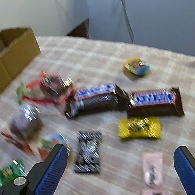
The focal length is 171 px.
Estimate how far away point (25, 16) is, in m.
0.451
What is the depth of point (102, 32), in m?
0.799
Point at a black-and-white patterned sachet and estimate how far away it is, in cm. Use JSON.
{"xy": [88, 155], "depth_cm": 17.7}
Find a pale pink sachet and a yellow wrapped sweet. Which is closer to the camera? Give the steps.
Pale pink sachet: pixel (153, 173), depth ≈ 16.4 cm
Yellow wrapped sweet: pixel (139, 128), depth ≈ 19.2 cm
Depths: 16.4 < 19.2
Closer to the camera: pale pink sachet
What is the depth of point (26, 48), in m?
0.302
